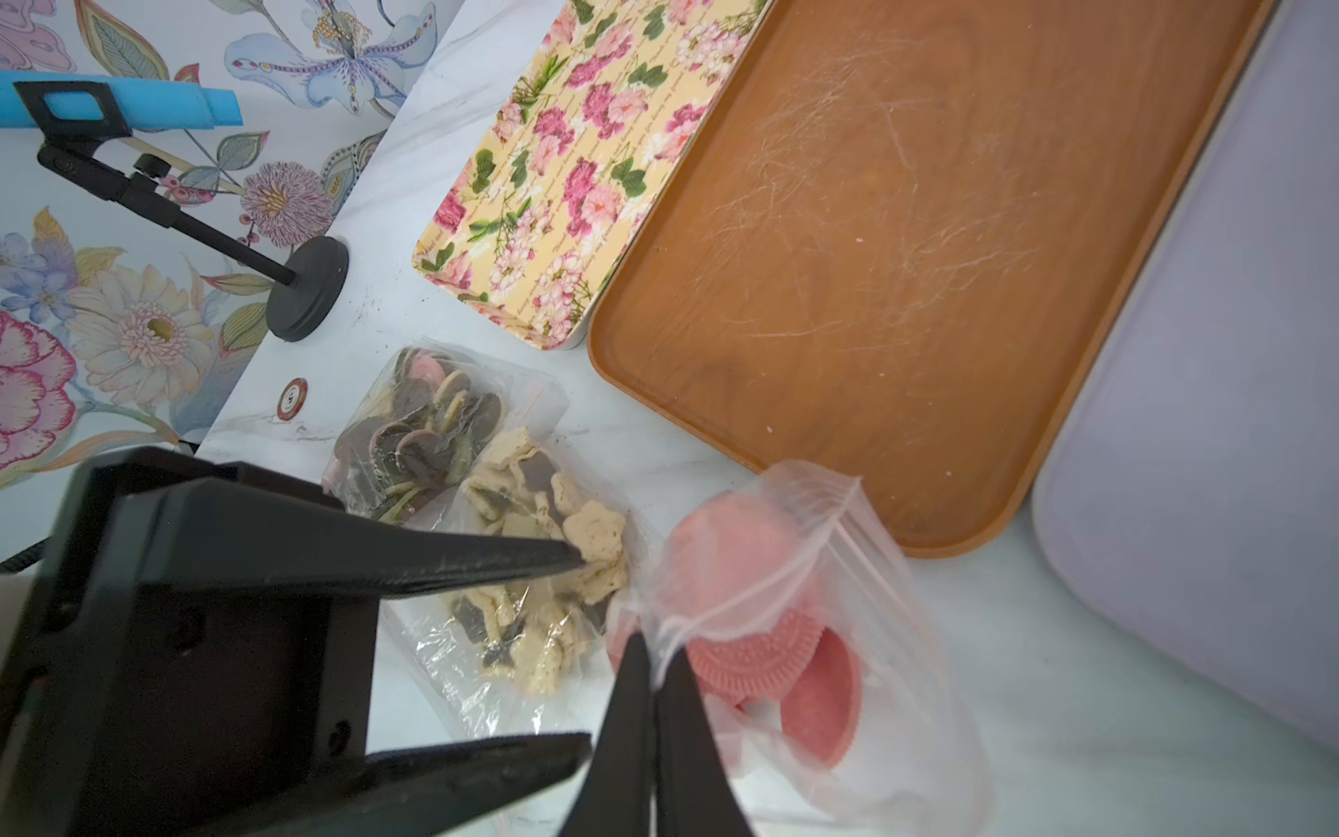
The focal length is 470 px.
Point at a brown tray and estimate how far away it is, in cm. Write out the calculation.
Location: (867, 291)
Opposite edges: (727, 91), (1125, 294)
Span in the image = sqrt((1125 - 727)^2 + (294 - 91)^2) = 447 px
Real span ≈ 23.2 cm
Distance = focal length * real span / span in the image = 470 * 23.2 / 447 = 24.4 cm
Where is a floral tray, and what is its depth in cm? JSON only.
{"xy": [560, 184], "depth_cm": 35.5}
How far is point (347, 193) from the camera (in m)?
0.584
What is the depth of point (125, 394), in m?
0.493
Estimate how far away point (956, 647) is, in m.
0.169
